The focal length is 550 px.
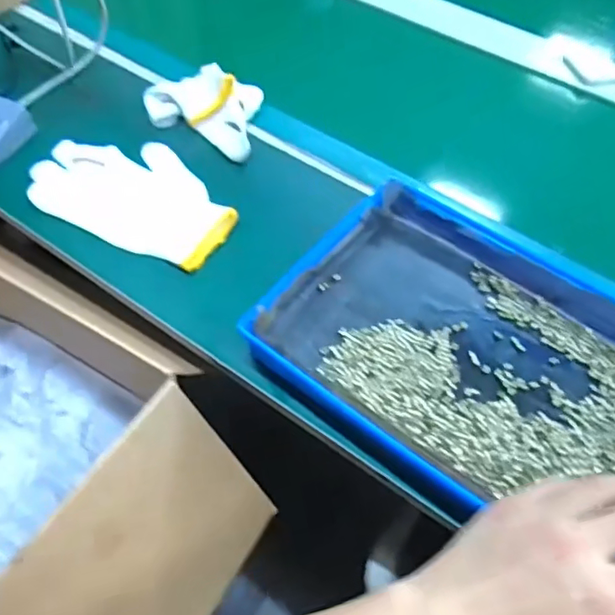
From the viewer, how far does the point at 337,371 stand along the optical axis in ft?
1.529

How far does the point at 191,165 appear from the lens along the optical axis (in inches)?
23.85

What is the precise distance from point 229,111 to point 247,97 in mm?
33

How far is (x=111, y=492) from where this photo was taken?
422 millimetres

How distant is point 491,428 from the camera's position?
0.442 meters

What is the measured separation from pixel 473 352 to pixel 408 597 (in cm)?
23.4

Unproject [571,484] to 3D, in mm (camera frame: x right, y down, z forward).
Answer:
(154, 103, 321)

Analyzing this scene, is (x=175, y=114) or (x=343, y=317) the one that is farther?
(x=175, y=114)

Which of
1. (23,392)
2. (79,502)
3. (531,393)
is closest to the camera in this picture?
(79,502)

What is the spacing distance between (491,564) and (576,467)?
16.1cm

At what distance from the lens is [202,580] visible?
48.5 centimetres

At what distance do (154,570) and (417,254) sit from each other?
367 millimetres

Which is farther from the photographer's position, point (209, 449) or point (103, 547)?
point (209, 449)

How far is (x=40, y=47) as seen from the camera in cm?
70.6

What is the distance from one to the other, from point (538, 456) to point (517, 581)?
0.498 ft

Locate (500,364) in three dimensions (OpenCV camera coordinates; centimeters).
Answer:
(16.6, 4.9, 47.6)

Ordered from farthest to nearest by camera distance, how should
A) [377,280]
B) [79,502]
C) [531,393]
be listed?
1. [377,280]
2. [531,393]
3. [79,502]

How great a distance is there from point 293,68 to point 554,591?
902mm

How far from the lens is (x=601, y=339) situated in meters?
0.491

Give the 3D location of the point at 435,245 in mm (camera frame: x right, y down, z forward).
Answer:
(127, -61, 545)

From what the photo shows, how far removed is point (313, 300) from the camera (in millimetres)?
511

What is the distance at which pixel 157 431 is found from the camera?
449 mm

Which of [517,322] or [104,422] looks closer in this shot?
[517,322]
